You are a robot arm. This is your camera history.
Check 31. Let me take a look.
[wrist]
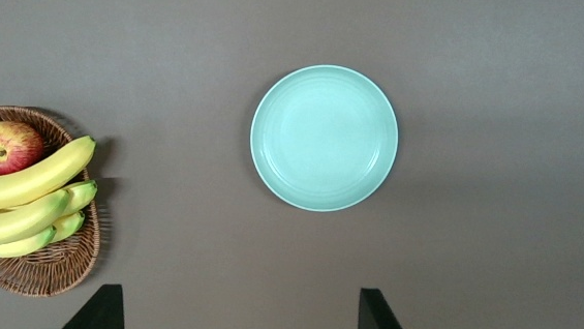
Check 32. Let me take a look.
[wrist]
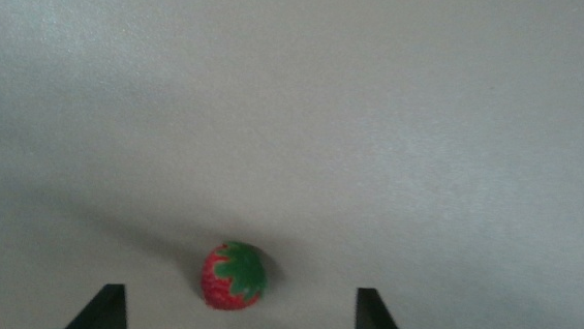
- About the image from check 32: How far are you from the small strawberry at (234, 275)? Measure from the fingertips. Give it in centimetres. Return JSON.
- {"result_cm": 1.7}
